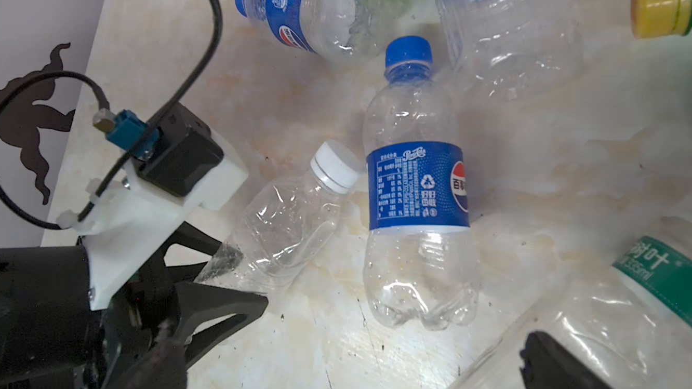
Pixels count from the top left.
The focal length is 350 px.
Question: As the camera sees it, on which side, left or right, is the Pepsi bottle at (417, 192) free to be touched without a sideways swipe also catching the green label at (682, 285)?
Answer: left

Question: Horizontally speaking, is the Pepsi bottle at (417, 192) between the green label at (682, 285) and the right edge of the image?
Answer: no

